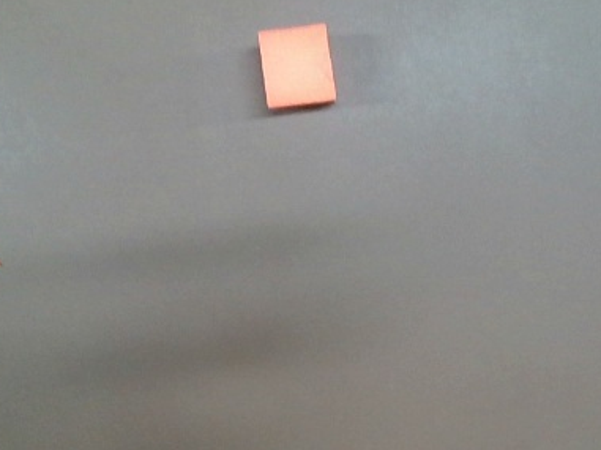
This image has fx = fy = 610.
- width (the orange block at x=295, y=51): 6 cm
